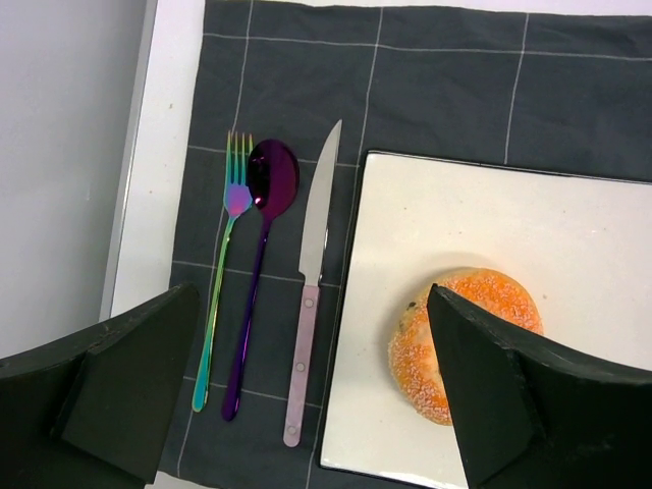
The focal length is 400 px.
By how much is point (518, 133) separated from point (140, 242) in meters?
0.29

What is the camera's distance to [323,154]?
290 millimetres

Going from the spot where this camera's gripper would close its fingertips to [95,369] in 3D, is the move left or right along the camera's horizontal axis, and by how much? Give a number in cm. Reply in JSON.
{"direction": "left", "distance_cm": 4.1}

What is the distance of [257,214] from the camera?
0.30 m

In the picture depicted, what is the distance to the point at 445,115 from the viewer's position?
0.27 m

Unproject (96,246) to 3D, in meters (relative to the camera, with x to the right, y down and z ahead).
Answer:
(-0.241, 0.001, 0.409)

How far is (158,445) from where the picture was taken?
0.373 feet

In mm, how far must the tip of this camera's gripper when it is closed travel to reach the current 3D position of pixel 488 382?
70

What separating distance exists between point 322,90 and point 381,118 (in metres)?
0.05

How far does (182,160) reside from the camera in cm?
31.4

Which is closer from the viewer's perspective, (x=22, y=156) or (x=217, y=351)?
(x=217, y=351)

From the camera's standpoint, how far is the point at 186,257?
0.31m

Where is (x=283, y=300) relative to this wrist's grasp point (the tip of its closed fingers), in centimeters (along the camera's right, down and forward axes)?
(-2.7, 2.2, 14.4)

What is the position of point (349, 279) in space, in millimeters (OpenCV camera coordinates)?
(14, 24, 273)

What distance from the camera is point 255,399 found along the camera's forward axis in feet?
0.97

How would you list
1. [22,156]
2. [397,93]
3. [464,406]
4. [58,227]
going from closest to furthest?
[464,406] → [397,93] → [22,156] → [58,227]

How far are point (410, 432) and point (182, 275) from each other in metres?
0.20

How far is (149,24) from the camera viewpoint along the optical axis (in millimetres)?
338

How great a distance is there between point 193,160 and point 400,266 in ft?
0.58

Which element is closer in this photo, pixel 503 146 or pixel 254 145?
pixel 503 146

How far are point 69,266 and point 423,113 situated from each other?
0.35m

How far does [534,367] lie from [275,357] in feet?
0.78

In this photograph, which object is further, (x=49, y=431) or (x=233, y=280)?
(x=233, y=280)

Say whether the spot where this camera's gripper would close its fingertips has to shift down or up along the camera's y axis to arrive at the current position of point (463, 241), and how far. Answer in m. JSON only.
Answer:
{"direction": "up", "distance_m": 0.021}

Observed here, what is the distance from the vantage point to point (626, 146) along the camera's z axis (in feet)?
0.82

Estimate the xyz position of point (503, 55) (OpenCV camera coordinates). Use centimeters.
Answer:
(11.7, -12.7, 26.6)

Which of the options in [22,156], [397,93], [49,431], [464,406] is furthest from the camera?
[22,156]
